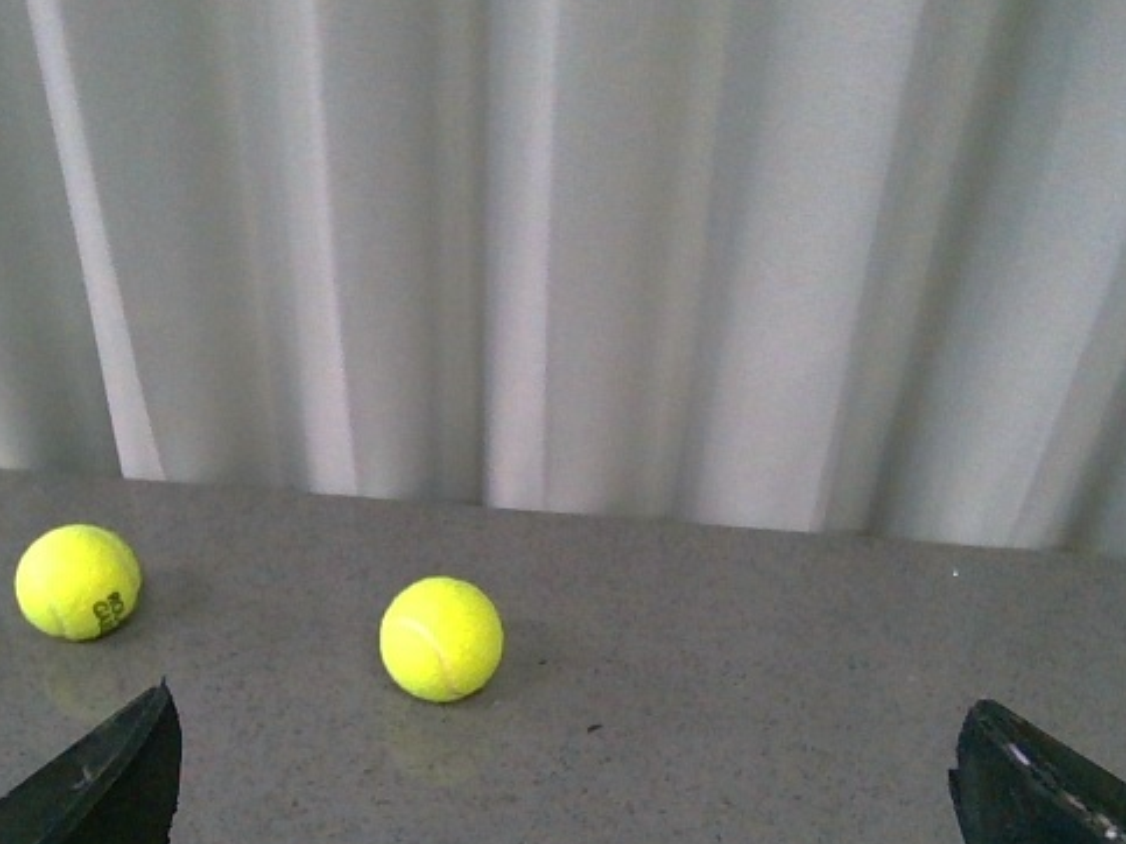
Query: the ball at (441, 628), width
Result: Around 2.7 inches
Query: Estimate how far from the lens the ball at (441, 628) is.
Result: Around 19.7 inches
